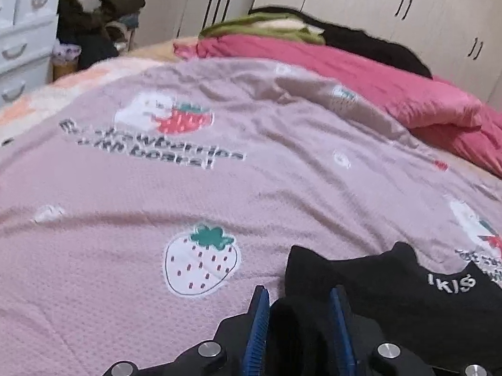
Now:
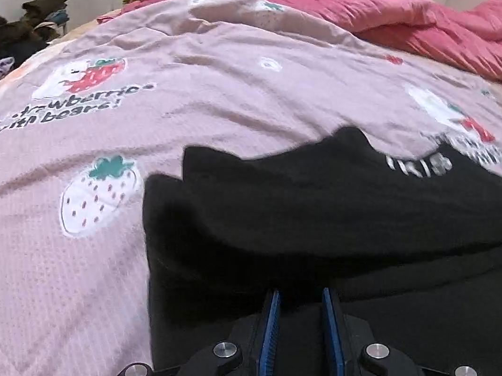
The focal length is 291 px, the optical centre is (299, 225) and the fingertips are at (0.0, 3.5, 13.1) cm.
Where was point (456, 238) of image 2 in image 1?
[469, 349]
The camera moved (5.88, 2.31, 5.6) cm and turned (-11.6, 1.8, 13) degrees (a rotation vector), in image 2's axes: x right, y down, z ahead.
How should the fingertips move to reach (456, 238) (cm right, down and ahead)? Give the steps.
Same point in image 1: (469, 349)
Lens distortion: too large to triangulate
Estimated depth ≈ 17.3 cm
Right of the camera ≈ 10.5 cm
Down from the camera ≈ 0.9 cm
Offset = (right, down, depth) - fingertips = (10.5, 0.9, 17.3) - (0.0, 3.5, 13.1) = (10.5, -2.6, 4.2) cm
Is that point where the fingertips would close? no
